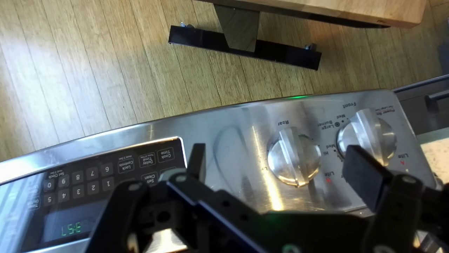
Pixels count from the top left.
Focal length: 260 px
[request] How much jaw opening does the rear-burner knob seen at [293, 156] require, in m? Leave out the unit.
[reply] 0.050
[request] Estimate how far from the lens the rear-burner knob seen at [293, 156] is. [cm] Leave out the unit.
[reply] 24.2
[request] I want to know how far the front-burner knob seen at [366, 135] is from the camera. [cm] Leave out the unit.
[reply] 24.2
